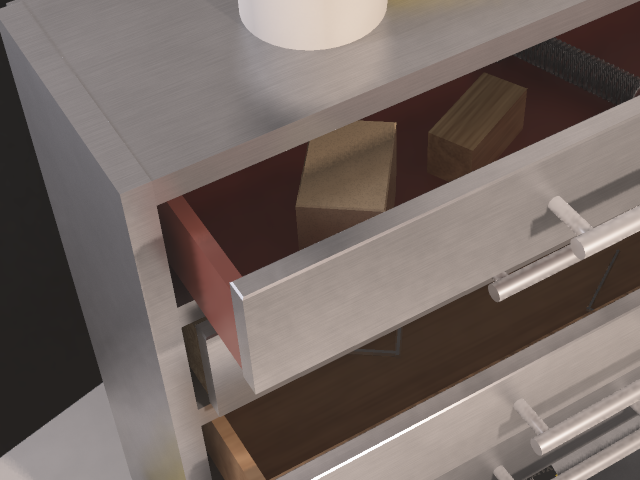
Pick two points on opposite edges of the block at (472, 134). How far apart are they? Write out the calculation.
Physical size ≈ 6.7 cm
Edges: (435, 175), (518, 85)
Size in pixels = √((518 - 435)² + (175 - 85)²) = 122 px
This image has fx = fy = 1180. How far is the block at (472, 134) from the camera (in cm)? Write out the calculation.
Depth = focal length · physical size / size in pixels = 1180 · 6.7 / 122 = 64.8 cm
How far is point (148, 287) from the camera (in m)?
0.562
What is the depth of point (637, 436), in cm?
77.7
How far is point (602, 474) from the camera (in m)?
0.902
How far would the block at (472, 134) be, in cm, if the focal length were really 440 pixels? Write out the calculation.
Depth = focal length · physical size / size in pixels = 440 · 6.7 / 122 = 24.2 cm
